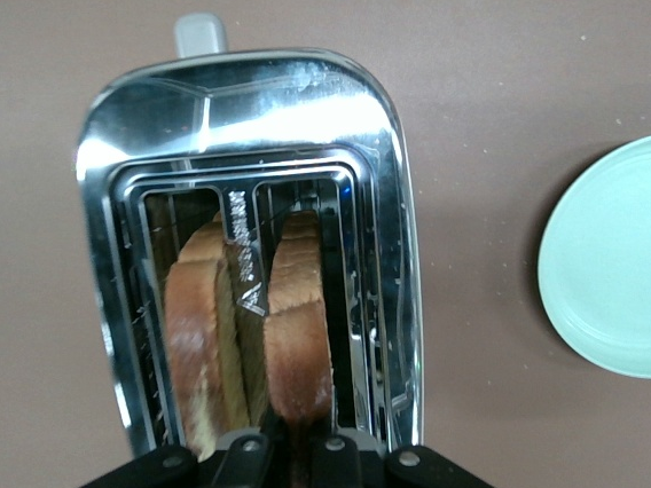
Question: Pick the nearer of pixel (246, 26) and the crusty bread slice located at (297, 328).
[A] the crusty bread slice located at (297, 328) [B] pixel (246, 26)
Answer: [A] the crusty bread slice located at (297, 328)

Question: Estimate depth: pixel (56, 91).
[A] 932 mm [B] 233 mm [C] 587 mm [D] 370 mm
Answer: [D] 370 mm

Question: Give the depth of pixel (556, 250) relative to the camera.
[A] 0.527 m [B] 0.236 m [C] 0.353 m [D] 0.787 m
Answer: [C] 0.353 m

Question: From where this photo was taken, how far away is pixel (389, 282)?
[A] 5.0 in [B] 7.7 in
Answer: [B] 7.7 in

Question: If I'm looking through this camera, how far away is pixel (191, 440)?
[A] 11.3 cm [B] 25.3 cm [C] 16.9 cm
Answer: [C] 16.9 cm

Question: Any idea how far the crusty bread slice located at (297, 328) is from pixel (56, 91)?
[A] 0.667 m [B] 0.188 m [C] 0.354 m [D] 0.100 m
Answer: [C] 0.354 m

